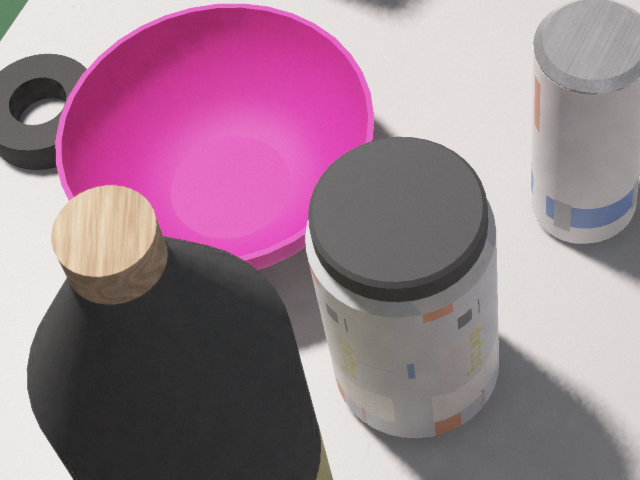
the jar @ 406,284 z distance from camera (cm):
59.5
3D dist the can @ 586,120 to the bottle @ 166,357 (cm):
29.0
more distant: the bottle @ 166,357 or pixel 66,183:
pixel 66,183
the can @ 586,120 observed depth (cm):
66.8
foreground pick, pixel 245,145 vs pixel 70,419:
pixel 70,419
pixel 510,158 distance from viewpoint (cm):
79.3
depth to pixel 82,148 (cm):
77.9
